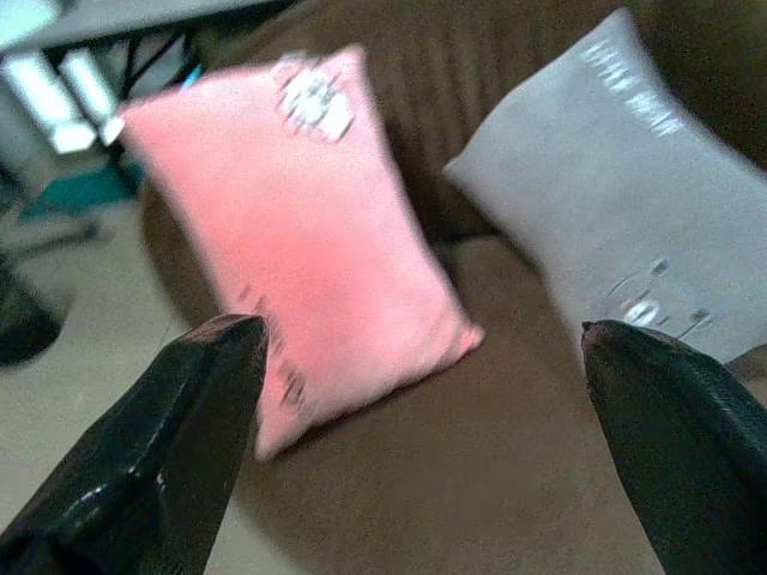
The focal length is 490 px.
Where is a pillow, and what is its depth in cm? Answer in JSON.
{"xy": [638, 212], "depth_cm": 48.6}
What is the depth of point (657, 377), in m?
0.08
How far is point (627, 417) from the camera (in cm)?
8.7
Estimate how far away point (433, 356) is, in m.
0.52
